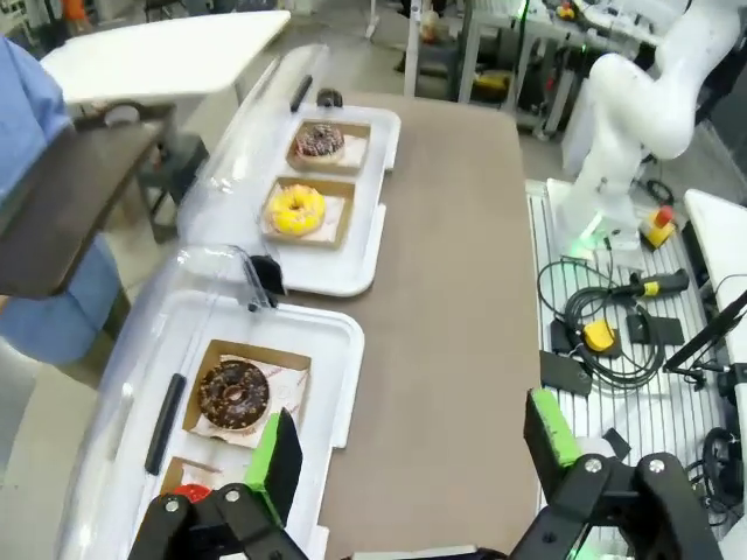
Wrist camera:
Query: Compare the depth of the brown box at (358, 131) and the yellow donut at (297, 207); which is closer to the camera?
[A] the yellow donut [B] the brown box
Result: A
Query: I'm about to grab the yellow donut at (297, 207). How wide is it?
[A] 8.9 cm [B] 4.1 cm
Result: A
